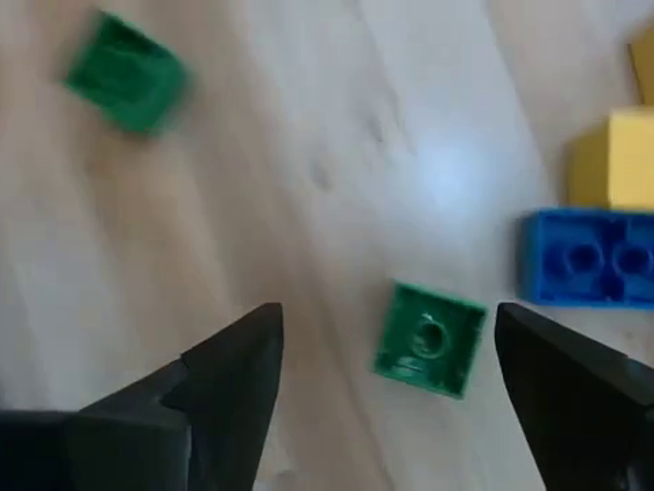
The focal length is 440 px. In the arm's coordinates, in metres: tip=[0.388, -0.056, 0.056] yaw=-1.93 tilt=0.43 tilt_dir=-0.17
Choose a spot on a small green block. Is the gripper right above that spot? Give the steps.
Small green block: at (429, 338)
Spot straight below the gripper: (388, 309)
Gap right in the image ≈ 0.013 m
Gap up in the image ≈ -0.009 m
Image right, in the arm's axes = (cos(yaw), sin(yaw)) = (cos(-1.93), sin(-1.93)) = (-0.352, -0.936)
Image up, in the arm's axes = (-sin(yaw), cos(yaw)) = (0.936, -0.352)
Move = gap right * image right + gap up * image up = 0.013 * (-0.352, -0.936) + (-0.009) * (0.936, -0.352) = (-0.013, -0.009) m
Goal = tip + move = (0.388, -0.056) + (-0.013, -0.009) = (0.375, -0.065) m
Length of the move = sqrt((-0.013)^2 + (-0.009)^2) = 0.016 m
Lined up (within 0.02 m)? 0.016 < 0.02, so yes
